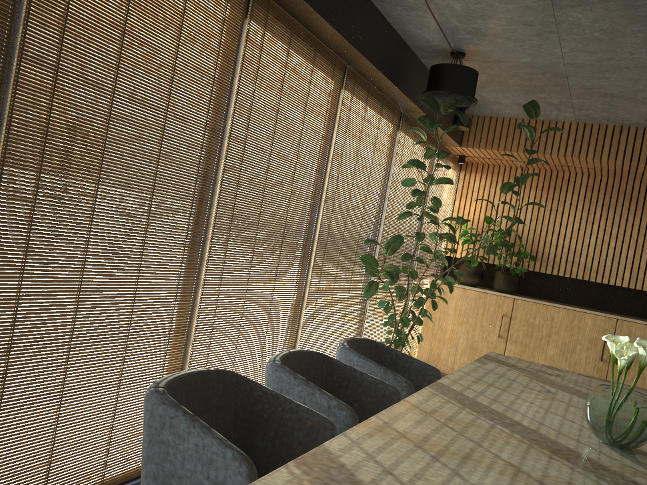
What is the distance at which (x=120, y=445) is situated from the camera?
3.29 m

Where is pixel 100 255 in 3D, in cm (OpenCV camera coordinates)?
(-111, 7, 294)

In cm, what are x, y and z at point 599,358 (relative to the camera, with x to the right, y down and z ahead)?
(343, 144, 732)

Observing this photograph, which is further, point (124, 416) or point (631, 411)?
point (124, 416)

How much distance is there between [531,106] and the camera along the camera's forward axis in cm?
581

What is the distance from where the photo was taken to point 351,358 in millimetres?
3816

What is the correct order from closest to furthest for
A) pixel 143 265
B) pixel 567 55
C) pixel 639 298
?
pixel 143 265
pixel 567 55
pixel 639 298

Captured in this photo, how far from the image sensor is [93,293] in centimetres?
294

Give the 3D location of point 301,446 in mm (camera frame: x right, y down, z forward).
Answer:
(-95, 892, 2583)

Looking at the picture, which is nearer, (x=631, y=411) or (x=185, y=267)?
(x=631, y=411)

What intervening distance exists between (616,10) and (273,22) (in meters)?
2.36

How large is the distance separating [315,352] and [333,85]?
2351 millimetres

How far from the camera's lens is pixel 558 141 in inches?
283

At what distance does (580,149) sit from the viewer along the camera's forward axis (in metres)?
7.21

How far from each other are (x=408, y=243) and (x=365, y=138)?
2.03m

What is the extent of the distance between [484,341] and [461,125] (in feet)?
9.49

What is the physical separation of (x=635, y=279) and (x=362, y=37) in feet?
18.1

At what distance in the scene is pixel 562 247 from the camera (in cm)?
834

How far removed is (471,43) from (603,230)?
159 inches

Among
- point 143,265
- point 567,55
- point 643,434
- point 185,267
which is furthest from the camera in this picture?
point 567,55

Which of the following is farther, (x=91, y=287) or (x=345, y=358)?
(x=345, y=358)

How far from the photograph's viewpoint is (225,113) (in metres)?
3.69

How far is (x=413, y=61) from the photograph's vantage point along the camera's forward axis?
568 centimetres
